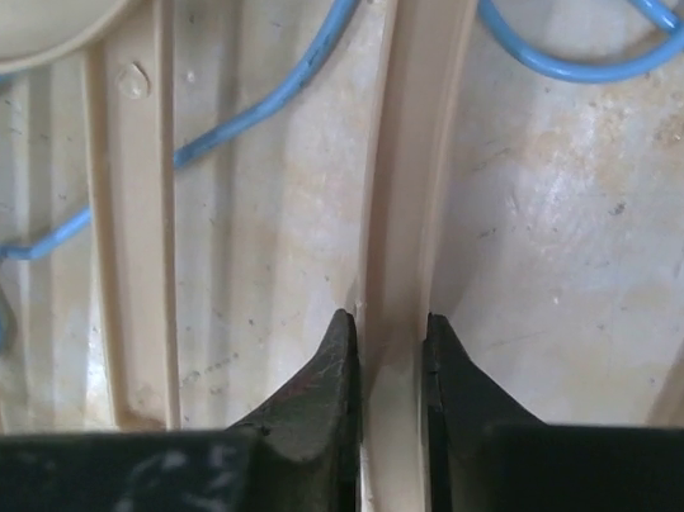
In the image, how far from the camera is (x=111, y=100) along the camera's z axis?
4.48 inches

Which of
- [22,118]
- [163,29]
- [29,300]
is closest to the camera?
[163,29]

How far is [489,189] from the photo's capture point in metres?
0.133

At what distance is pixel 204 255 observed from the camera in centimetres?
15.6

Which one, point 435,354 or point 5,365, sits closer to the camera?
point 435,354

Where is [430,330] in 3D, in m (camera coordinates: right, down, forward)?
(0.021, 0.017, 0.126)

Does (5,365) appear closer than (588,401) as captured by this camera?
No

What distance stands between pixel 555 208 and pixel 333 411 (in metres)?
0.081

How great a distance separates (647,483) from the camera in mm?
30

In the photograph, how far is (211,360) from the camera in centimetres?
17.0

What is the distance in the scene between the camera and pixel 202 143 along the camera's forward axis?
0.461ft

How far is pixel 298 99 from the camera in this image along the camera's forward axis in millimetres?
134

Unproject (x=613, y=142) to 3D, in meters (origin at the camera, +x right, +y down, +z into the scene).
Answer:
(0.065, -0.027, 0.122)

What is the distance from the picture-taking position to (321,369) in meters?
0.102

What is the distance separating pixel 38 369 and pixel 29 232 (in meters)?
0.047

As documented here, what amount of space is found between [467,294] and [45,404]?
0.461 ft

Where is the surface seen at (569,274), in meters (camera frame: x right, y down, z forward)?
(0.060, 0.005, 0.138)

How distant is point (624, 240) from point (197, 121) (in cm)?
11.1

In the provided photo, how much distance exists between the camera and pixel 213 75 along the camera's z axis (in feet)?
0.444

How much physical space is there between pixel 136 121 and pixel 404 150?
0.053 m

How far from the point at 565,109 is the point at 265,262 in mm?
87

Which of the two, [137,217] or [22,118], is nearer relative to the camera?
[137,217]

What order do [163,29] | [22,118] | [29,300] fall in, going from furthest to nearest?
1. [29,300]
2. [22,118]
3. [163,29]
